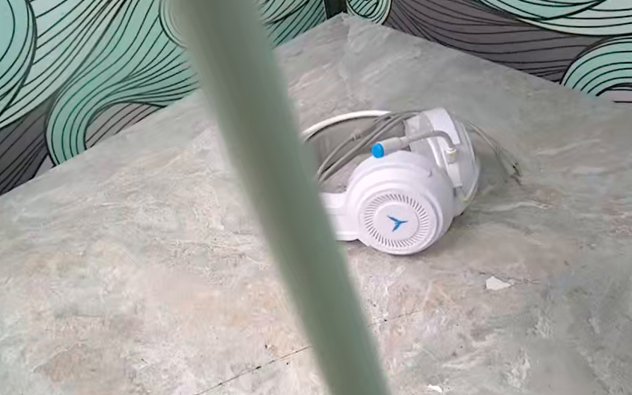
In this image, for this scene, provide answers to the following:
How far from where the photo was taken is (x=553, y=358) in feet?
1.22

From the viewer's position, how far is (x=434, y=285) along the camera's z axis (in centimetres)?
44.7

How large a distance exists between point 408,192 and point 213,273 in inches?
8.55

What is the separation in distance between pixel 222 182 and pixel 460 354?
0.35 meters

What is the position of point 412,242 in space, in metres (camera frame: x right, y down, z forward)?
(0.090, 0.039, 0.451)

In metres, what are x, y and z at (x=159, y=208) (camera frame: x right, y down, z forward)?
(-0.180, 0.015, 0.613)

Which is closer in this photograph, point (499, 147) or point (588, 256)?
point (588, 256)

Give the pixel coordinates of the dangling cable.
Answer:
(239, 120)

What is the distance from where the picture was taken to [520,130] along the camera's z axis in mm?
593

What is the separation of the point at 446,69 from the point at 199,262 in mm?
434

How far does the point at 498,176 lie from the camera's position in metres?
0.54

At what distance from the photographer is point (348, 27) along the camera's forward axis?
34.94 inches

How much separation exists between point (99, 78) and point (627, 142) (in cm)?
70.4

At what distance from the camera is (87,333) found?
488 millimetres

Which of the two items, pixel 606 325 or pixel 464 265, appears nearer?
pixel 606 325

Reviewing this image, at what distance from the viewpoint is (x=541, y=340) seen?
387 millimetres

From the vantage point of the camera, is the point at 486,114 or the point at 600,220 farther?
the point at 486,114

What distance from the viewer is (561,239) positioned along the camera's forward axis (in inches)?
18.03
